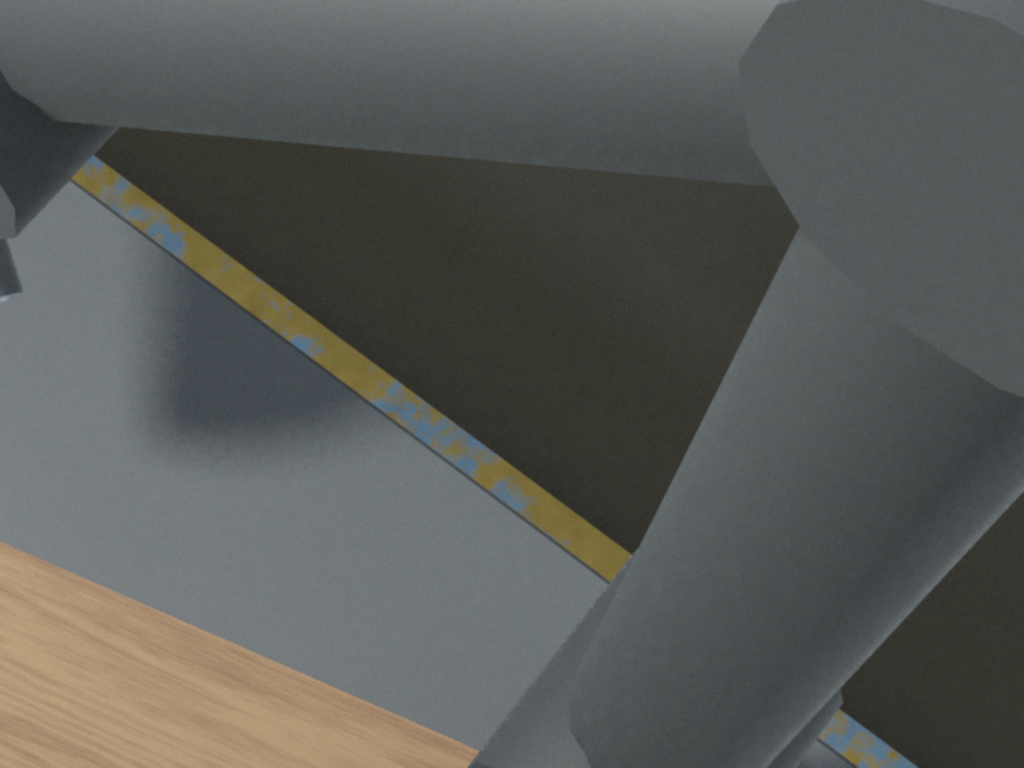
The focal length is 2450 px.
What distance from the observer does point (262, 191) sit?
6.203 feet

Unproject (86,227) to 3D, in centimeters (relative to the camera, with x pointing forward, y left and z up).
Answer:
(101.1, 17.6, 6.5)

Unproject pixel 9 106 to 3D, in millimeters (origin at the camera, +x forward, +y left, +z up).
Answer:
(522, 107, 59)

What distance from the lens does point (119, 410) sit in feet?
3.202

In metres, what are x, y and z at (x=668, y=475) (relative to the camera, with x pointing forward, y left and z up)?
(1.768, -0.113, -0.066)

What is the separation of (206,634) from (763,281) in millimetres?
585

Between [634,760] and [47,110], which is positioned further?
[634,760]

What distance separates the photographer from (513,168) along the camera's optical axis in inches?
60.98

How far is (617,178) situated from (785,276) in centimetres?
103.5

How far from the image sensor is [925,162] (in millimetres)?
317

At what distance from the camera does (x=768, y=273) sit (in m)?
1.421

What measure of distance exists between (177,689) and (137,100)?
1.555 ft

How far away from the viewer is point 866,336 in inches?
15.57

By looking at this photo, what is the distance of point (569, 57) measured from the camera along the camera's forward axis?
0.380 meters

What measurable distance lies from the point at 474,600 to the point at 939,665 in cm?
82.2

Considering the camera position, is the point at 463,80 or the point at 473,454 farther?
the point at 473,454

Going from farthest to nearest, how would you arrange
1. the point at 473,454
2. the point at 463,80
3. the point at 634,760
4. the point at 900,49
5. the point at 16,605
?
the point at 473,454
the point at 16,605
the point at 634,760
the point at 463,80
the point at 900,49

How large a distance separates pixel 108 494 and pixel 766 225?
53.2 cm

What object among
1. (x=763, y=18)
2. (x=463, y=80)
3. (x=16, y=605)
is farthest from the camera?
(x=16, y=605)

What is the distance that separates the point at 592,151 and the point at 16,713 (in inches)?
22.99

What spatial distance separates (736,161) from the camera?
0.373 m

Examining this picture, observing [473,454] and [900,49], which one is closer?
[900,49]

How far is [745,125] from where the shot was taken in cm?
36.1
